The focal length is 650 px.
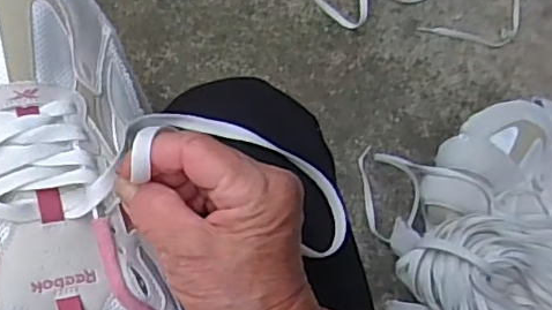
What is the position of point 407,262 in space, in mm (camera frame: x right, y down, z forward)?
(125, 105, 647)

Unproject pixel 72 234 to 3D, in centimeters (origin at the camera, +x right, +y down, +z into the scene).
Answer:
(-9.6, 3.8, 29.6)

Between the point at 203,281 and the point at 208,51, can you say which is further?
the point at 208,51

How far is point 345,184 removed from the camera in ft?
2.732

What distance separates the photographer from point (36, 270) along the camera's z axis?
283 millimetres

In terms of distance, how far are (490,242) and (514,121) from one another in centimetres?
15.2

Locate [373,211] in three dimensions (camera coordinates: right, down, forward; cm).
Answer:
(11.7, 7.0, 81.7)

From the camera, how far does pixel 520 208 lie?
689mm

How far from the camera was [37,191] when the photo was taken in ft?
0.957

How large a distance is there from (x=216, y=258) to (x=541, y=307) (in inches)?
19.48

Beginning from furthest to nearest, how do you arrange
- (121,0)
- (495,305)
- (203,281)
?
1. (121,0)
2. (495,305)
3. (203,281)

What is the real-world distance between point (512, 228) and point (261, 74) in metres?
0.346

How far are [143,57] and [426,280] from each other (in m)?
0.440

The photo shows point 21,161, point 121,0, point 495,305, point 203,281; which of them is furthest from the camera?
point 121,0

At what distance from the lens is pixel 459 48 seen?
2.903 feet

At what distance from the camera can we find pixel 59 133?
0.994ft

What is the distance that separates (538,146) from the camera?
2.363ft

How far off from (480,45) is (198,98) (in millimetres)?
573

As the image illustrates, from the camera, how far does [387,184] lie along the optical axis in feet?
2.727

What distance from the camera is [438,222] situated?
27.12 inches

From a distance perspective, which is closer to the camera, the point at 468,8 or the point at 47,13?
the point at 47,13

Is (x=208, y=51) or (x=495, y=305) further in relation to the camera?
(x=208, y=51)
